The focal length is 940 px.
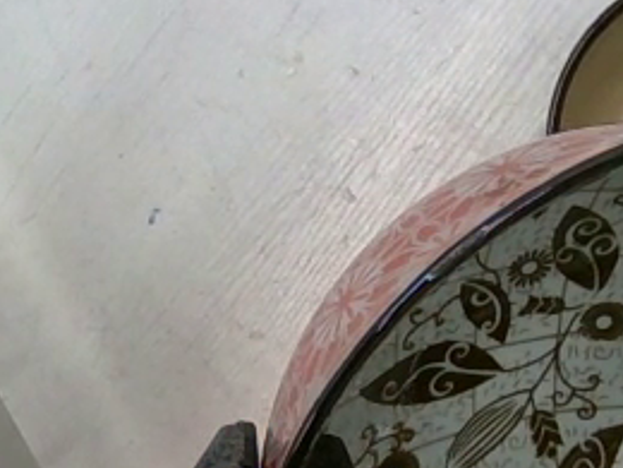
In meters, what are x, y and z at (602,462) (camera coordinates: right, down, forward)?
(0.058, 0.045, 0.182)

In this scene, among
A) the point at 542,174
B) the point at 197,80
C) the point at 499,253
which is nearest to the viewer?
the point at 542,174

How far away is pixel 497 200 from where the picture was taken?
116 millimetres

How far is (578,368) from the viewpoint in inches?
7.01

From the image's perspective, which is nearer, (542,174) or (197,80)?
(542,174)

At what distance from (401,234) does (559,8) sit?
260mm

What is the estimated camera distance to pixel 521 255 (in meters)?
0.17

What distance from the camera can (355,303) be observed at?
122 mm

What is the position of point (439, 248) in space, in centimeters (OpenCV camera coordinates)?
(1.5, 0.2, 11.3)

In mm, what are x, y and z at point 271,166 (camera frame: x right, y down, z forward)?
(-15, -25, 373)

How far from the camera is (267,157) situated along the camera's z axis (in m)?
0.37

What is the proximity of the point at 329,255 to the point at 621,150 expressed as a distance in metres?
0.26

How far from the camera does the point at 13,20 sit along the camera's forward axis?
39.0 cm

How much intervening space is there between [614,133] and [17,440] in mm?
263

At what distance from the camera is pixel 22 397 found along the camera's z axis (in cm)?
38.0

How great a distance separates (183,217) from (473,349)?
8.73 inches

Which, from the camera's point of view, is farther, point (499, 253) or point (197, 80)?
point (197, 80)

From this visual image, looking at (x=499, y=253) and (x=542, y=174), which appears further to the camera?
(x=499, y=253)

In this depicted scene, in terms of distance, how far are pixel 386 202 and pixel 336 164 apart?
0.080 feet

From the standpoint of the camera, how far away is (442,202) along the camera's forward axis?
129 millimetres

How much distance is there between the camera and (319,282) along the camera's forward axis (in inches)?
14.48

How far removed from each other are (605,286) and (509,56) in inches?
8.23

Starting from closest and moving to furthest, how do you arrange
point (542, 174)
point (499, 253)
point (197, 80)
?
1. point (542, 174)
2. point (499, 253)
3. point (197, 80)
